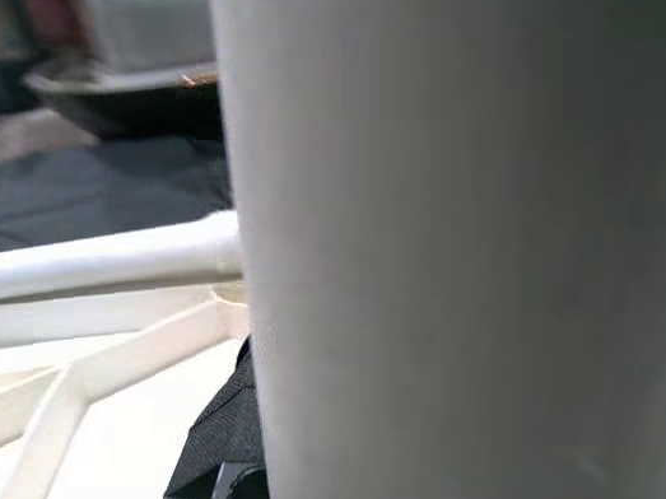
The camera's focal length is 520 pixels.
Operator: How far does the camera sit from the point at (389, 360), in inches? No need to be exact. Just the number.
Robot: 2
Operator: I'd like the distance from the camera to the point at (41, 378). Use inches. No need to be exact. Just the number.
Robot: 11
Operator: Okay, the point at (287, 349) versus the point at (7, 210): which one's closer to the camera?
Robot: point at (287, 349)
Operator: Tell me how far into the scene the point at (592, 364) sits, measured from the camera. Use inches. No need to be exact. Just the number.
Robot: 2
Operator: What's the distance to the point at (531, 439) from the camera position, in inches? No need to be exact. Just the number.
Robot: 2
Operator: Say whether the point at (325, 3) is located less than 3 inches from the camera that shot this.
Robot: yep
